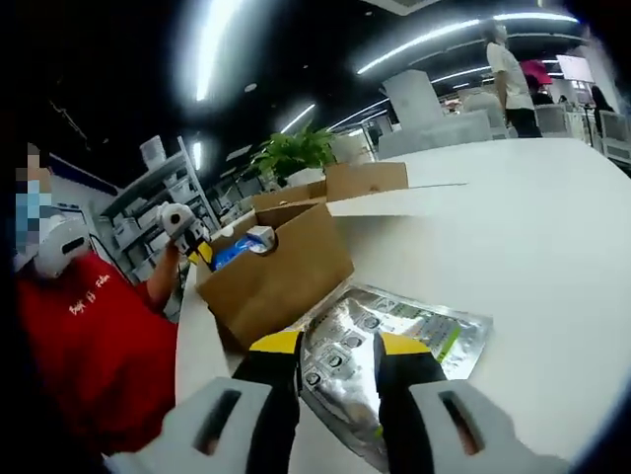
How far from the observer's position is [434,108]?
3270mm

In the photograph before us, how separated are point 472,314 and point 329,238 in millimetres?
153

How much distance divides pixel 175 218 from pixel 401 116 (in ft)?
15.59

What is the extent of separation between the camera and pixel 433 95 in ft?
10.23

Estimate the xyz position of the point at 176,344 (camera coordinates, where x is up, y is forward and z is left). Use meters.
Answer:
(-0.169, 0.237, 0.251)

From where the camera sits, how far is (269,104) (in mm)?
3347

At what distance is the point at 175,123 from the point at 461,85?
19.097ft

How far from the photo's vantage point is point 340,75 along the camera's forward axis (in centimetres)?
326.1

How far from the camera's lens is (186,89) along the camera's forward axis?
5.575 ft

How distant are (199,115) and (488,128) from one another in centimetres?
368.7

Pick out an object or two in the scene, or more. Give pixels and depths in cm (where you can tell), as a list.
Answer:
- green plant [296,153]: 81.1 cm
- white table [532,247]
- box [281,277]: 18.8 cm
- silver foil pouch [394,331]

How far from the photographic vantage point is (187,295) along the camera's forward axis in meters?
0.43

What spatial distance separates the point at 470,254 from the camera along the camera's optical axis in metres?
0.18

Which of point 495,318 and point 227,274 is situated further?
point 227,274

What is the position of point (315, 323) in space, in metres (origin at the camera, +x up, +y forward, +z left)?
(-0.080, 0.189, 0.016)

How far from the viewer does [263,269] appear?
178 millimetres

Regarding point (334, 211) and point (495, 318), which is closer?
point (495, 318)

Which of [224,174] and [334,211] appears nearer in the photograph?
[334,211]
